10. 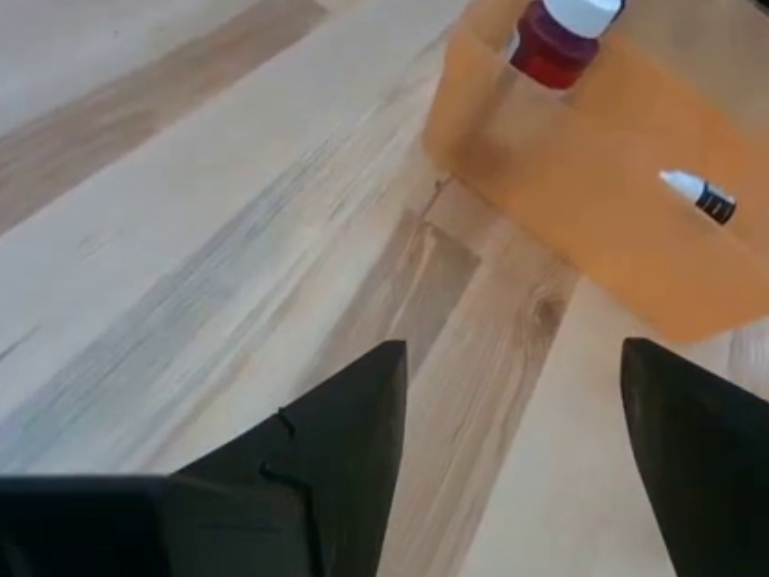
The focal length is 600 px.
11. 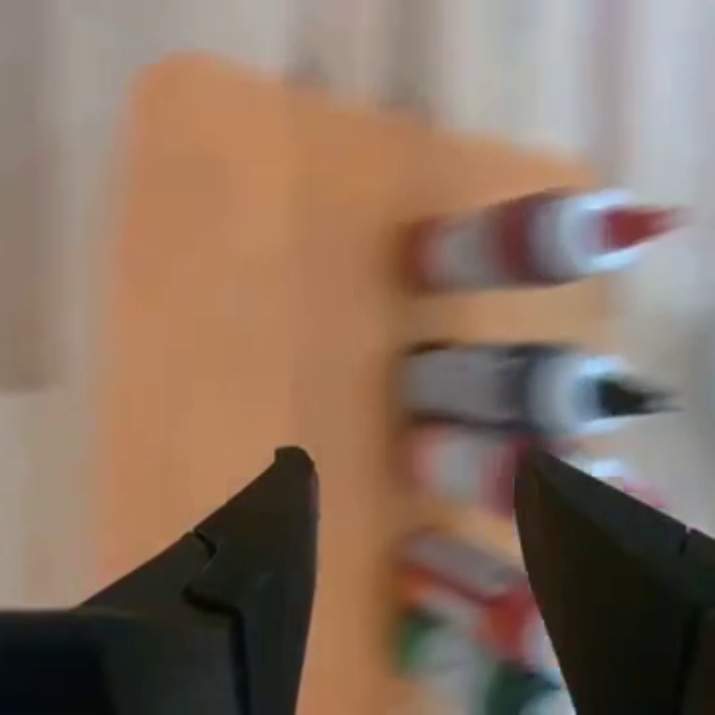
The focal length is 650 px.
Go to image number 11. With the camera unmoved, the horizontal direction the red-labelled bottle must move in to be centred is left.
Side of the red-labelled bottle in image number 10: right.
